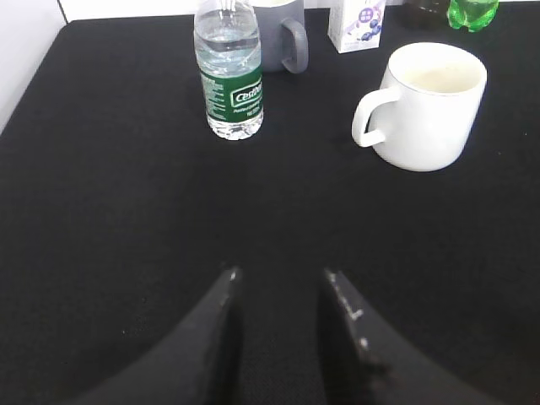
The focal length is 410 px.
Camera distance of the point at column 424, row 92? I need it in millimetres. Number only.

345

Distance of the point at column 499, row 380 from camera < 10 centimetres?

No

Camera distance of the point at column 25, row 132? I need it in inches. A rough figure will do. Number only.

17

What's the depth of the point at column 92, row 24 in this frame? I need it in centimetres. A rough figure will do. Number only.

60

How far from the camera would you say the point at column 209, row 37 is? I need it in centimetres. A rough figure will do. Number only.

36

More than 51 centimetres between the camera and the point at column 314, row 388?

No

